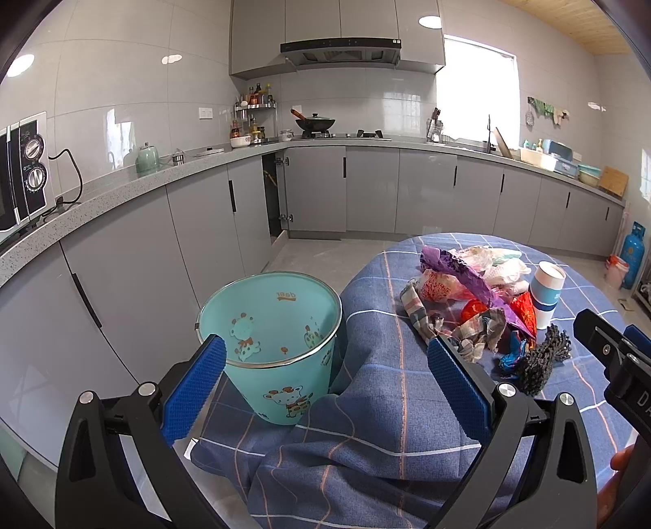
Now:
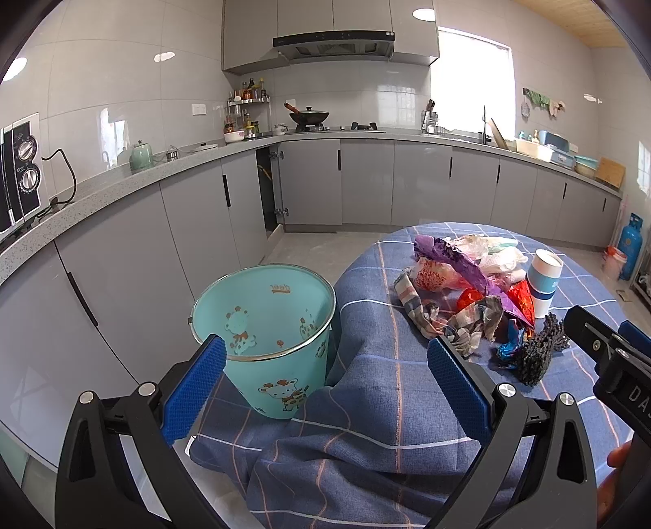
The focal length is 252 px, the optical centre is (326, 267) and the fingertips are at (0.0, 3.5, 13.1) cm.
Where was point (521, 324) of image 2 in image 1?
[523, 335]
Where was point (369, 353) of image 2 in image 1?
[375, 362]
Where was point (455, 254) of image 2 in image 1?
[460, 266]
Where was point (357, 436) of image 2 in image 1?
[362, 443]
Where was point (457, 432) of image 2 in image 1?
[460, 440]
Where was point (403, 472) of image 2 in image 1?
[407, 479]
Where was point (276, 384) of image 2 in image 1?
[281, 391]
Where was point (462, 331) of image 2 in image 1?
[465, 342]
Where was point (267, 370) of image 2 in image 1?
[272, 378]
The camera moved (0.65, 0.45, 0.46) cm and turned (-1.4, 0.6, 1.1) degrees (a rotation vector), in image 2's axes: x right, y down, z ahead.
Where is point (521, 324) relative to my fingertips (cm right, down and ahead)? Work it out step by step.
In image 1: (523, 335)
Lens distortion: too large to triangulate
Depth ≈ 23.7 cm
Right of the camera ≈ 24.4 cm
Down from the camera ≈ 7.1 cm
Offset = (right, down, depth) - fingertips = (24.4, 7.1, 23.7) - (0.0, 3.5, 13.1) = (24.4, 3.6, 10.6) cm
Between the fingers? no
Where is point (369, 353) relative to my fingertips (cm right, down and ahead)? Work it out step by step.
In image 1: (375, 362)
Lens distortion: small
With the camera's turn undone = (375, 362) rotated by (1.4, -0.6, -1.1) degrees = (374, 354)
Disparity in x = 374 - 369 = 5 px, too small to triangulate
Depth ≈ 23.7 cm
Right of the camera ≈ 4.3 cm
Down from the camera ≈ 8.5 cm
Offset = (right, down, depth) - fingertips = (4.3, 8.5, 23.7) - (0.0, 3.5, 13.1) = (4.3, 5.0, 10.6) cm
Between the fingers? no
